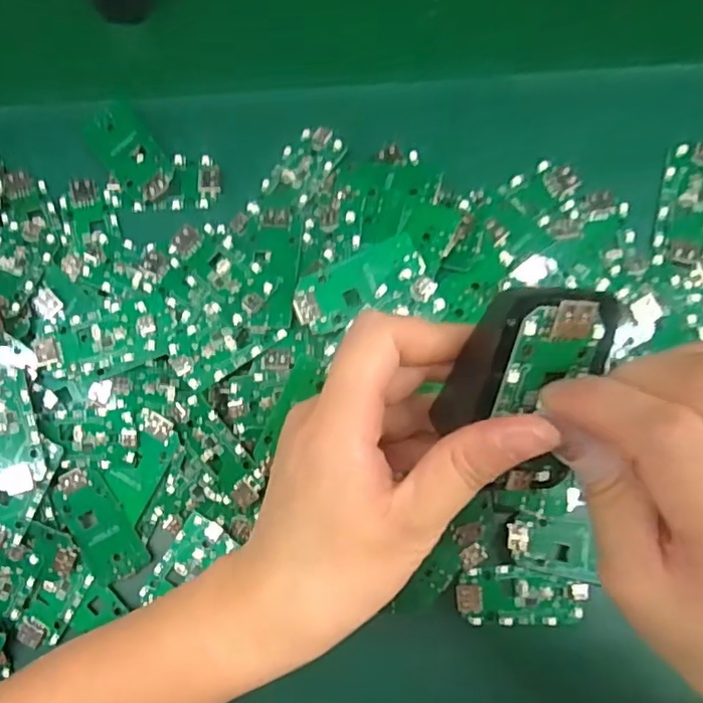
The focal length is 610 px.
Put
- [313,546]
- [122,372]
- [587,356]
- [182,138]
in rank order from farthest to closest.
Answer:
[182,138]
[122,372]
[587,356]
[313,546]

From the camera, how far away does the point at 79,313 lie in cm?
31.3

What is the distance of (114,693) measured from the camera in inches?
8.12

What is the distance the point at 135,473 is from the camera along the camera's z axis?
30.2 cm

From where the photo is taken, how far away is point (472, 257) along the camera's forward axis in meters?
0.342

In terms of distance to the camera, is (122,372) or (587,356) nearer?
(587,356)

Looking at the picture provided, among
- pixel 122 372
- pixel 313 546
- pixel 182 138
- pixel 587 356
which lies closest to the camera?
pixel 313 546

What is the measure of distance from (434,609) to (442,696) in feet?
0.155

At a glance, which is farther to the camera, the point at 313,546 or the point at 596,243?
the point at 596,243

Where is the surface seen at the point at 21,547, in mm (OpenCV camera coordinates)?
(-170, 101, 279)

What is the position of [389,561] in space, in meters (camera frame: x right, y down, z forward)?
(0.012, 0.068, 0.198)

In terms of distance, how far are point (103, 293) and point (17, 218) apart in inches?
2.73

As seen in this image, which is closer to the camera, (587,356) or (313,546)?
(313,546)

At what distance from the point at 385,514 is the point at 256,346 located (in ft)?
0.457

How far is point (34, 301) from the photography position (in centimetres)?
30.5

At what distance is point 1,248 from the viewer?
12.18 inches

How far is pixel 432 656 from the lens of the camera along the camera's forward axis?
321 millimetres

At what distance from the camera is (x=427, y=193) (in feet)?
1.132

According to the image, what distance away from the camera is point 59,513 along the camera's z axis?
29.2cm

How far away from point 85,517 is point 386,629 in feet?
0.553

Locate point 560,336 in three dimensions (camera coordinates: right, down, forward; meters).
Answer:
(0.062, -0.003, 0.214)

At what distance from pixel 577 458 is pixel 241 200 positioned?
229 mm

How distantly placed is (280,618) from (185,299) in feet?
0.606
